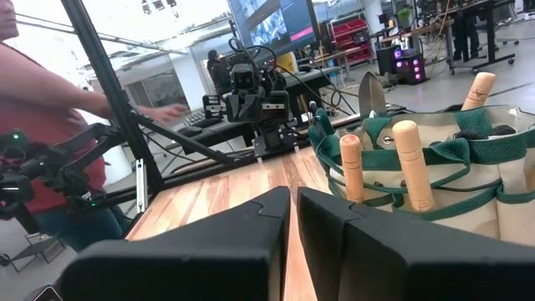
Q1. I need the width of the wooden handle at (x=405, y=128).
A) 30 millimeters
B) 17 millimeters
C) 54 millimeters
A1. B) 17 millimeters

